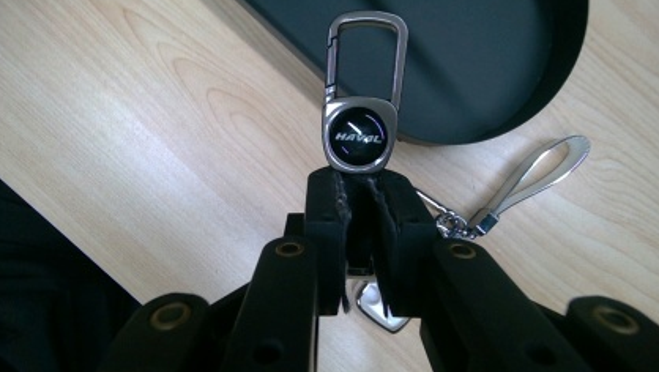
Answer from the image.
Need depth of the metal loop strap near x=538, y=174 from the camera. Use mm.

232

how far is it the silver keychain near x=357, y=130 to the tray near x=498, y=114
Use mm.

180

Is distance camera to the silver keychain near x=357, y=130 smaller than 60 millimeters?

no

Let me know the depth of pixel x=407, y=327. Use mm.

234

